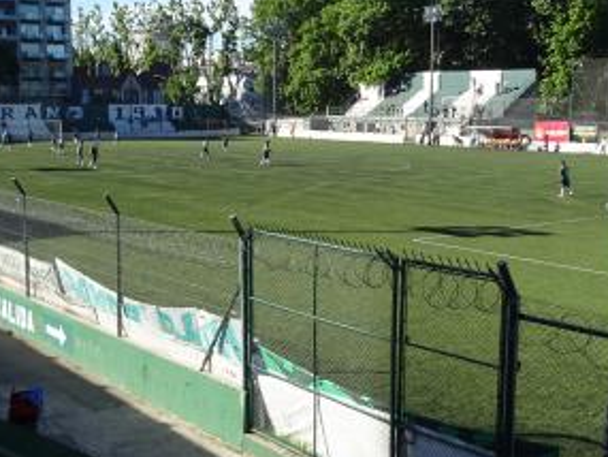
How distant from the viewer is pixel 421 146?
73.7m

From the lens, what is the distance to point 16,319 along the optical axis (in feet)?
53.6

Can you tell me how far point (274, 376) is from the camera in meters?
10.9

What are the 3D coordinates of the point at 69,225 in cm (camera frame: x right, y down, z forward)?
(-627, -8, 2472)

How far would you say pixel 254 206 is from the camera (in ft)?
107

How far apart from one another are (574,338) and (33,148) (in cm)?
5666

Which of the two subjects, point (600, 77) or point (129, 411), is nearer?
point (129, 411)

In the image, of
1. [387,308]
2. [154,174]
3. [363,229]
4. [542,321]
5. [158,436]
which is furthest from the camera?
[154,174]

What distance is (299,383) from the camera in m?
10.6

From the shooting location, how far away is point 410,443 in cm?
925

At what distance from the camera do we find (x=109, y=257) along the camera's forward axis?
20916 millimetres

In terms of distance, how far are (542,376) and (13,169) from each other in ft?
124

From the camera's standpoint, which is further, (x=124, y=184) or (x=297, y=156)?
(x=297, y=156)

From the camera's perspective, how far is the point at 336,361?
1390cm

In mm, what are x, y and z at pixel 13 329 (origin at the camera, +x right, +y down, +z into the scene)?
(-5160, 1804, 16411)

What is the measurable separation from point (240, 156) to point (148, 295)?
136 feet

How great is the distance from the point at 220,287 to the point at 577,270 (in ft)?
28.0

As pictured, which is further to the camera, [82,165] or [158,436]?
[82,165]

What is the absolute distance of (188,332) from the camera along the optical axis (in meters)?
12.5

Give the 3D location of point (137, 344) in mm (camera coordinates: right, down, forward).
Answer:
(-2389, 1669, 13282)

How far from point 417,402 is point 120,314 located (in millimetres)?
4544

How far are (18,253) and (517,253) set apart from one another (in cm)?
1243

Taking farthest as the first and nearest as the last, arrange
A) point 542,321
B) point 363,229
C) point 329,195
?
point 329,195 > point 363,229 > point 542,321
